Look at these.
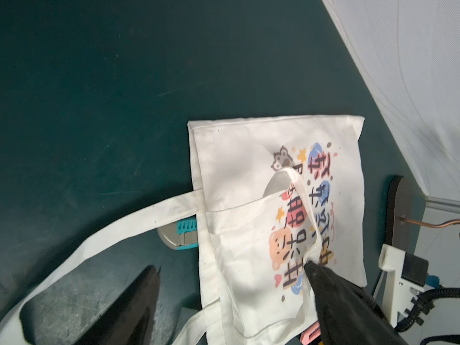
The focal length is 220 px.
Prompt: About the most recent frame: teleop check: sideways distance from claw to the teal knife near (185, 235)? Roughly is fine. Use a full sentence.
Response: Compared with the fingertips, the teal knife near (185, 235) sits off to the side by 63 millimetres left.

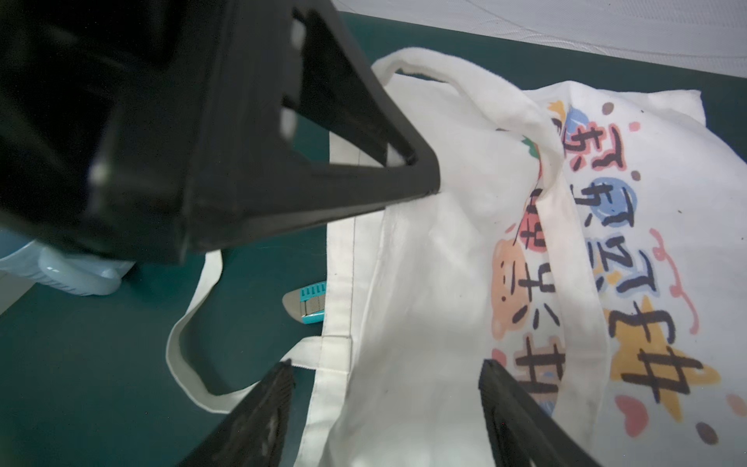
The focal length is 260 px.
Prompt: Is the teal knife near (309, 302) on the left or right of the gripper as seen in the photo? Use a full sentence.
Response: Compared with the jaws, the teal knife near (309, 302) is off to the left.

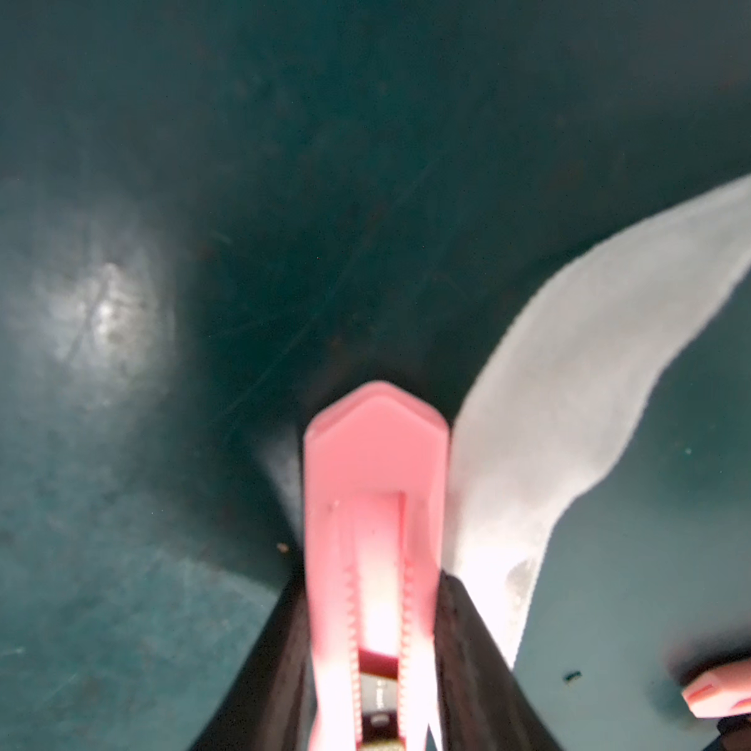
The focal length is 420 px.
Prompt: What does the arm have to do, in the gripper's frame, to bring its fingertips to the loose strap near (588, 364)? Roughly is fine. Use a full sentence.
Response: Seen from the gripper's frame, the fingertips reach the loose strap near (588, 364) by moving 40 millimetres right, 53 millimetres up and 7 millimetres forward.

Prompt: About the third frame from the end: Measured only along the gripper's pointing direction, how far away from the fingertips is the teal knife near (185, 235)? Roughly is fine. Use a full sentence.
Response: The fingertips would come level with the teal knife near (185, 235) after a forward move of 130 millimetres.

